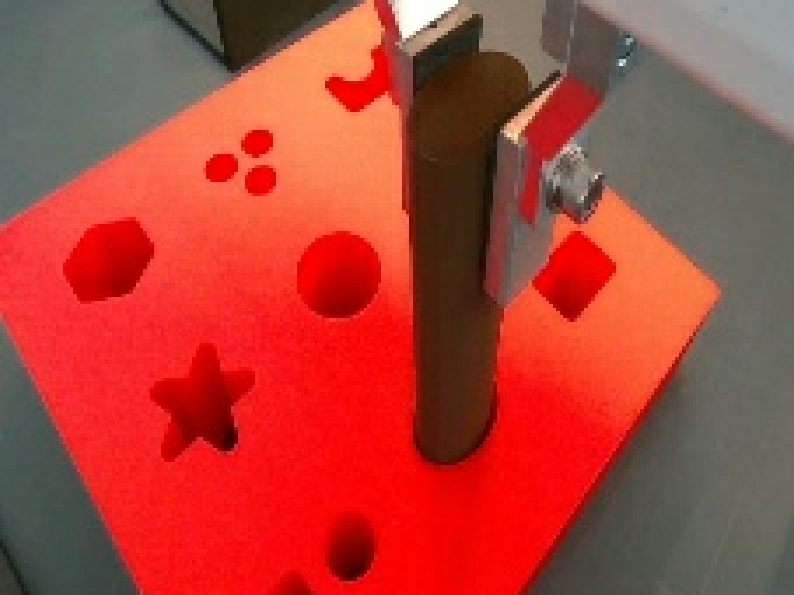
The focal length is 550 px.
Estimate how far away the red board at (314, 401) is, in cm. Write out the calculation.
Physical span ≈ 23.2 cm
Endpoints: (49, 199), (536, 570)
Span in the image = sqrt((536 - 49)^2 + (570 - 199)^2) = 612 px
Depth = focal length * physical span / span in the image = 550 * 23.2 / 612 = 20.8 cm
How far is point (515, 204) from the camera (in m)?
0.117
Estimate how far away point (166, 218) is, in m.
0.234
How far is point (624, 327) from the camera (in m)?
0.225
